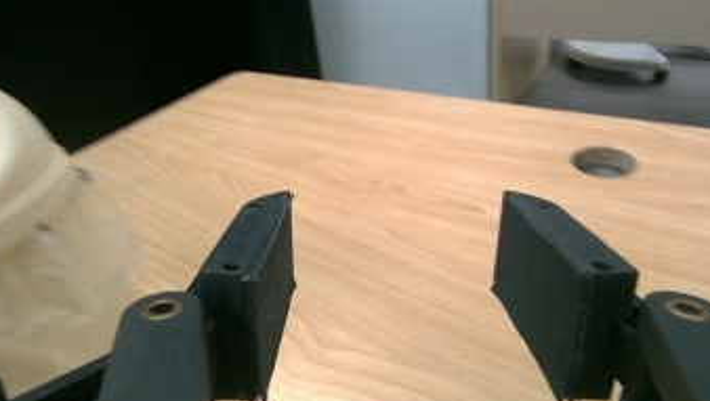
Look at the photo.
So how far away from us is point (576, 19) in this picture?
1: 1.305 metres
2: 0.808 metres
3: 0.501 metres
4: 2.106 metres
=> 1
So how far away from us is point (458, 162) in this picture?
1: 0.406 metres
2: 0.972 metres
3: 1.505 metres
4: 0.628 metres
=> 1
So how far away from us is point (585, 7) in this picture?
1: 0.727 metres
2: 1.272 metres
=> 2
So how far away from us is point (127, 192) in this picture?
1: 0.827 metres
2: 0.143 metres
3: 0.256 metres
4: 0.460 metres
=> 4
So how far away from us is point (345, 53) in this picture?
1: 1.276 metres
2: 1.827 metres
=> 2
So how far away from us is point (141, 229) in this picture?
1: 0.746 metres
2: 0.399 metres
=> 2
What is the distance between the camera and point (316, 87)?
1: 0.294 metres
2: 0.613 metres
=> 2
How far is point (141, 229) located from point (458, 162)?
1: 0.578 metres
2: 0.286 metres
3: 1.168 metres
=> 2
